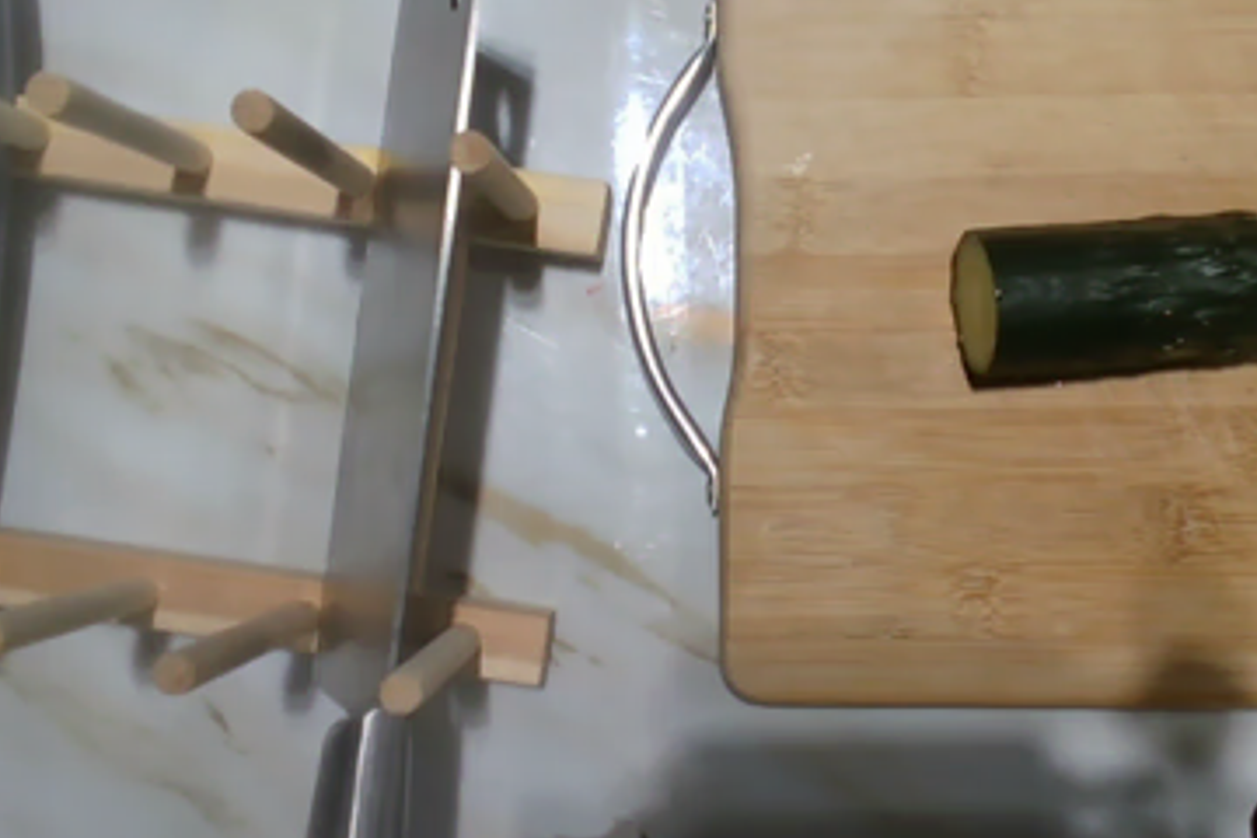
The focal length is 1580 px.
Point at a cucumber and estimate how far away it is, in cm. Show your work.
Position in the image: (1087, 298)
Edge pixels: (1145, 222), (1155, 368)
Span in the image = √((1155 - 1145)² + (368 - 222)²) = 146 px
True span ≈ 3.5 cm
Depth = focal length × true span / span in the image = 1580 × 3.5 / 146 = 37.9 cm
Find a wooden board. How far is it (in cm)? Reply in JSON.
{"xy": [1066, 33], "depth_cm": 40.4}
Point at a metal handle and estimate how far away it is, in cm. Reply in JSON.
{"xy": [693, 75], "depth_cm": 41.8}
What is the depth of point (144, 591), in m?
0.40
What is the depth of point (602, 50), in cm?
42.4
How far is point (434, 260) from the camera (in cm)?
33.7
